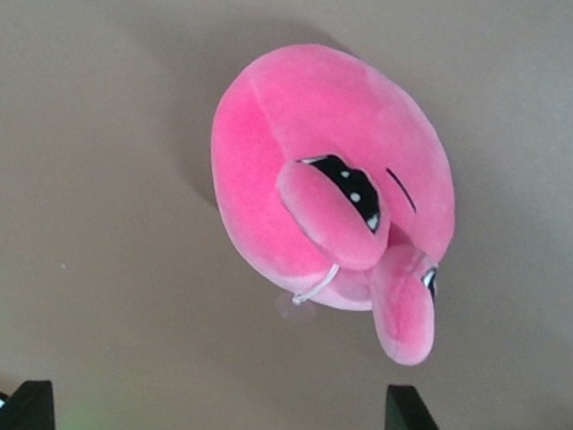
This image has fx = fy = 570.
Question: How much does the wrist need to advance for the fingertips to be even with the pink toy at pixel x=333, y=177?
Answer: 106 mm

Question: Checking alignment with the pink toy at pixel x=333, y=177: does the arm go left or right?
Answer: right

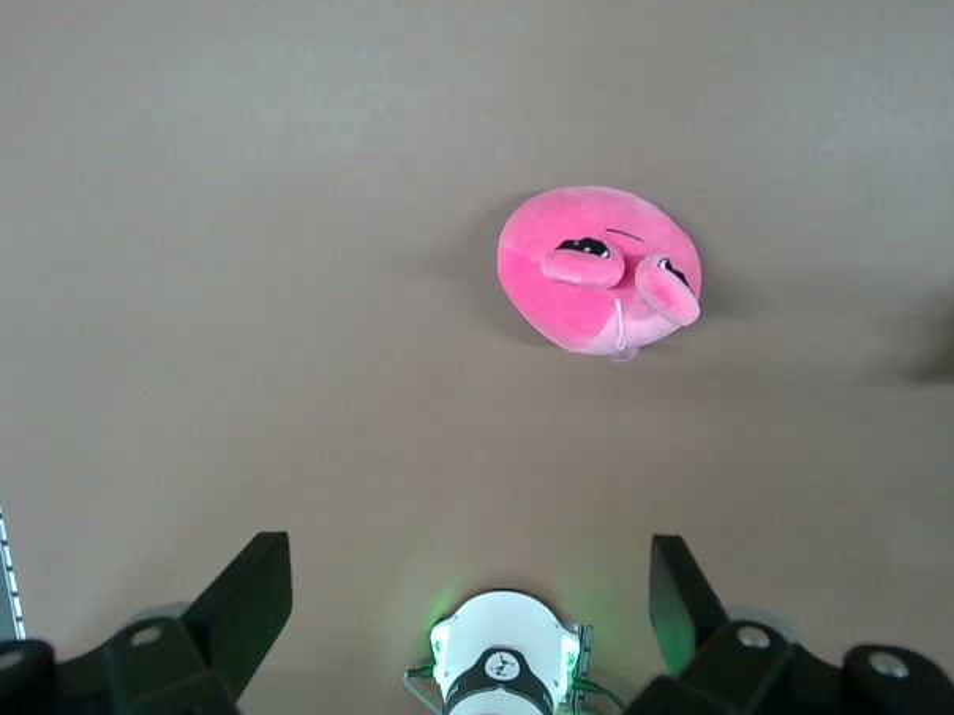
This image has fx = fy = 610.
Question: How much does the wrist need to advance for the fingertips to be even with the pink toy?
Answer: 293 mm

Question: Checking alignment with the pink toy: does the arm go left or right?
Answer: right

